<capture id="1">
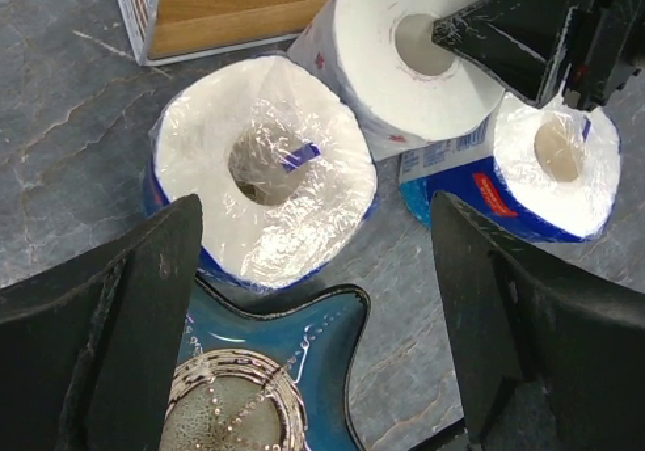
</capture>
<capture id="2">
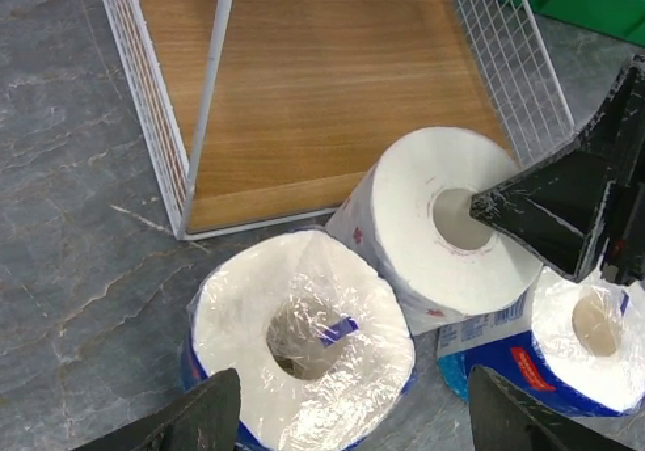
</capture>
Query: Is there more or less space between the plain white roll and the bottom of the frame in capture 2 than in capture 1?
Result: less
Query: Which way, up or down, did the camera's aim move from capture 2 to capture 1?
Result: down
